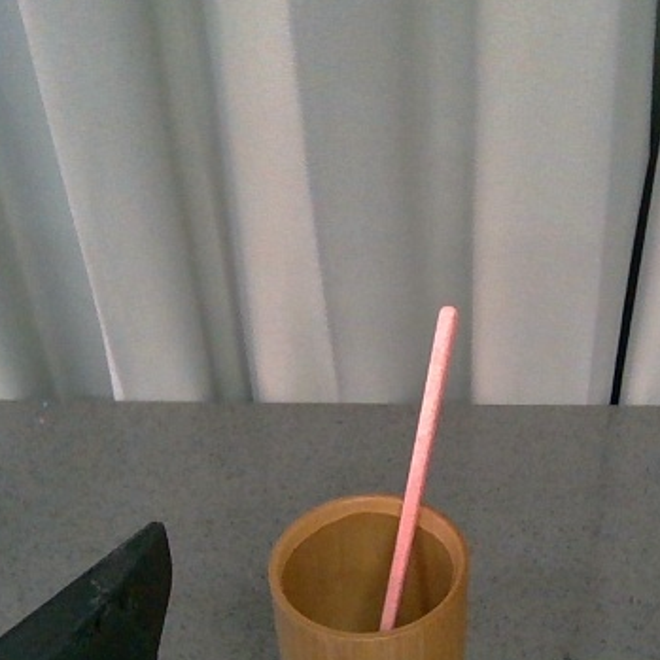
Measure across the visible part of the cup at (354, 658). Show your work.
True span ≈ 7.3 cm
Opposite edges: (280, 658), (462, 658)
Apparent span = 462 - 280 = 182 px
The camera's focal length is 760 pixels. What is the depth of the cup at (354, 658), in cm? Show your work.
Depth = focal length · true span / apparent span = 760 · 7.3 / 182 = 30.5 cm
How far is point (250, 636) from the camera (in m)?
0.433
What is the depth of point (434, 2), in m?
0.521
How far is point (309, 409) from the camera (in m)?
0.646
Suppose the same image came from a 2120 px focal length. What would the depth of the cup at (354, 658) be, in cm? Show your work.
Depth = focal length · true span / apparent span = 2120 · 7.3 / 182 = 85.0 cm
